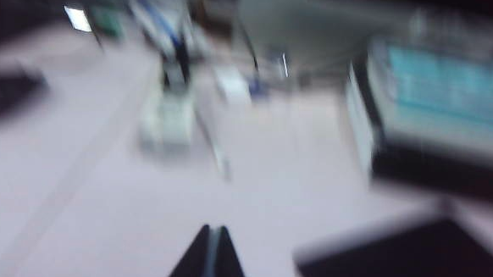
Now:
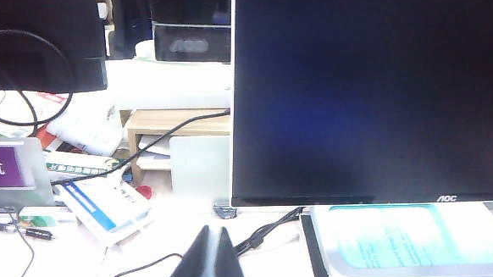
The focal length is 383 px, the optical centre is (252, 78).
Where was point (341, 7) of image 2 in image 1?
out of view
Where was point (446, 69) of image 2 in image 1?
out of view
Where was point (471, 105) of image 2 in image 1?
out of view
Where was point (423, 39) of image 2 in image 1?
out of view
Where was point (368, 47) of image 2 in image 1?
out of view
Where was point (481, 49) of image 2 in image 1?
out of view
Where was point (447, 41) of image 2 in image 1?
out of view
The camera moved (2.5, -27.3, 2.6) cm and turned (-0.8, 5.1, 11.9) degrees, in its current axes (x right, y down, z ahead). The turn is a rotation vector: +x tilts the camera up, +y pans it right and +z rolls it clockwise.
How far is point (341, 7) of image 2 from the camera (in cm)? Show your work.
Match in image 1: out of view, so can't triangulate
Depth by eye: about 36.9 cm
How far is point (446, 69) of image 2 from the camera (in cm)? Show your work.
Match in image 1: out of view, so can't triangulate
Depth by eye: about 39.7 cm
